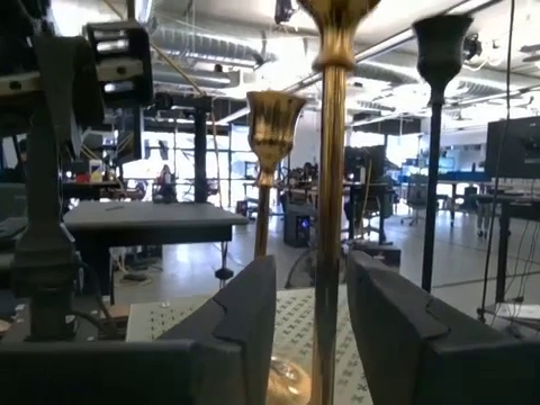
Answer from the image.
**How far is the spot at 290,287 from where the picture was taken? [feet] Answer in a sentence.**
The distance between the camera and the spot at 290,287 comes out to 8.6 ft.

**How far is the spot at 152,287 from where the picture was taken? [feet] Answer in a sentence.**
The distance between the camera and the spot at 152,287 comes out to 10.7 ft.

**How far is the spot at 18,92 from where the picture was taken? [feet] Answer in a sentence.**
The distance between the camera and the spot at 18,92 comes out to 0.7 ft.

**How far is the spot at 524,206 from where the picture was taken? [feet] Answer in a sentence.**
The distance between the camera and the spot at 524,206 comes out to 7.6 ft.

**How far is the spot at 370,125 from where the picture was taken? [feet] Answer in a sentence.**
The distance between the camera and the spot at 370,125 comes out to 16.9 ft.

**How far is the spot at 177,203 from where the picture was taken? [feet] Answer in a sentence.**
The distance between the camera and the spot at 177,203 comes out to 4.3 ft.

